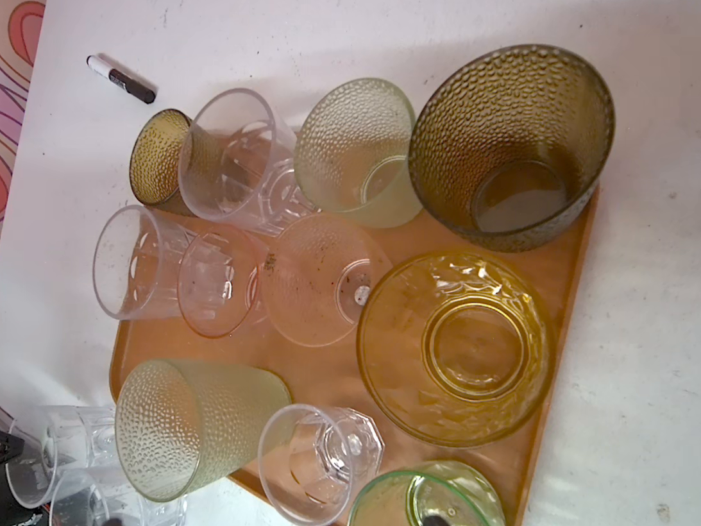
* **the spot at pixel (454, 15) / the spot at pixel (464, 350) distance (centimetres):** 21.6
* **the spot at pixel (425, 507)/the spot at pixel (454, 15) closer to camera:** spot at pixel (425, 507)
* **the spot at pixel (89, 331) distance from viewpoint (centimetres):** 45.2
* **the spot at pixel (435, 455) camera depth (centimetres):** 28.3
